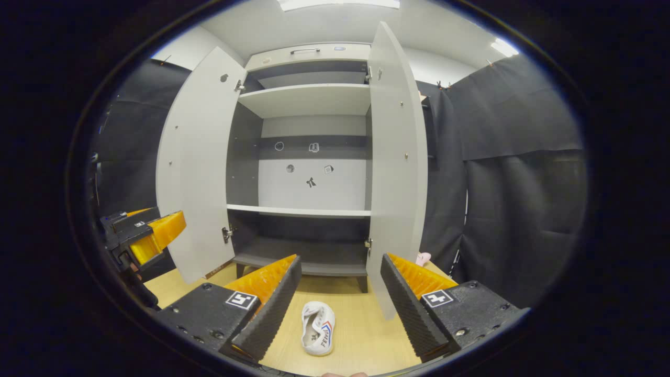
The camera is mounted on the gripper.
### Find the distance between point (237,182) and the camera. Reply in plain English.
Estimated at 53.4 centimetres.

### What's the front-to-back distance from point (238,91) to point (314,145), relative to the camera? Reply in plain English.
Looks like 28.4 centimetres.

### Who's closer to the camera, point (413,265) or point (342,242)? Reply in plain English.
Pretty sure it's point (413,265).

